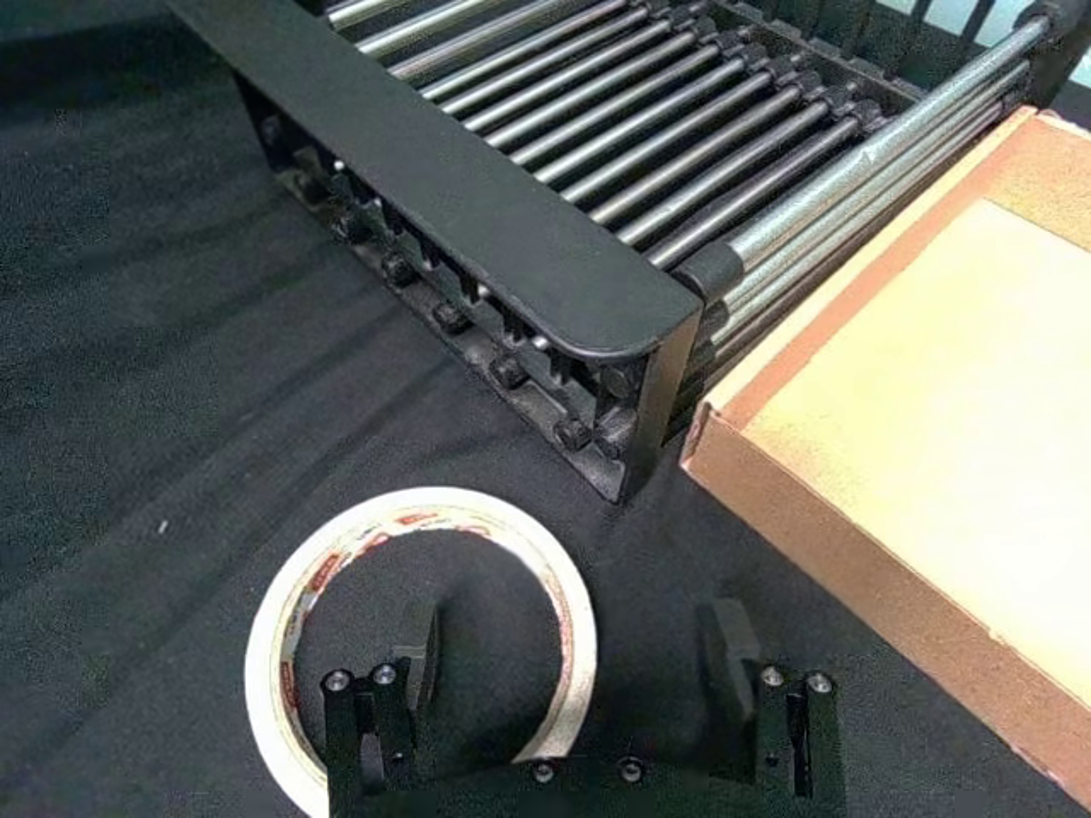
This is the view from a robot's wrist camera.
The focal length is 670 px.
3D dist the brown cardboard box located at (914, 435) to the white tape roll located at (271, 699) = 0.210 m
